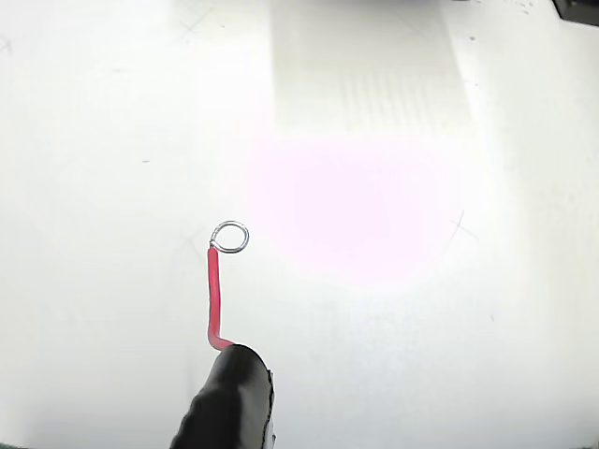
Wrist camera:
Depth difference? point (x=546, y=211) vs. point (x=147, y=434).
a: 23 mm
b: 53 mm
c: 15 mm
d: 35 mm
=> b
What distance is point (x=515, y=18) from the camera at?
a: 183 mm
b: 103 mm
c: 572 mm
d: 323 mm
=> d
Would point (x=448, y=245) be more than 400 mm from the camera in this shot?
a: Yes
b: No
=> b
